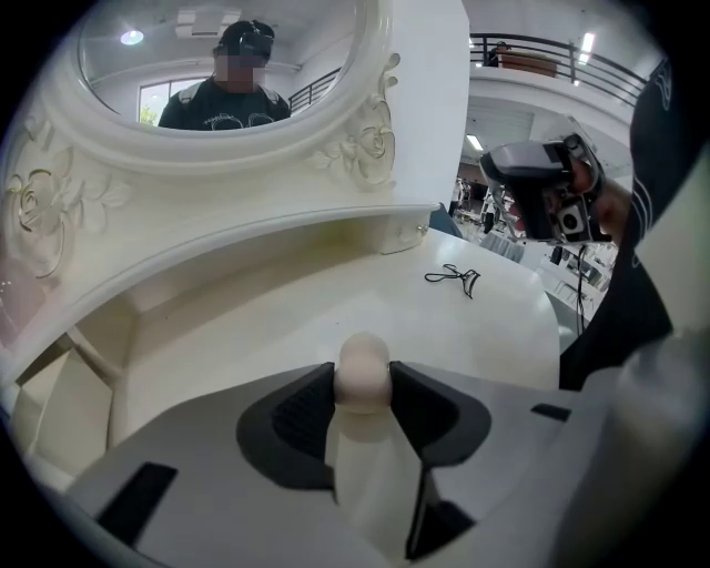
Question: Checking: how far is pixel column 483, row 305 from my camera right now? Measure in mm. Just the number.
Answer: 197

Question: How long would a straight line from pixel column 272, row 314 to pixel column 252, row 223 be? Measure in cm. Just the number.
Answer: 9.3

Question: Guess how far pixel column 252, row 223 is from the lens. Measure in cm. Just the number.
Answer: 12.0

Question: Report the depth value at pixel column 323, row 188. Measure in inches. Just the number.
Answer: 10.3

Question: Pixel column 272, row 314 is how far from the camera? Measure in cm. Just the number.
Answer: 16.4

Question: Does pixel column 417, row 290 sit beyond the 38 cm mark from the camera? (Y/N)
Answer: N

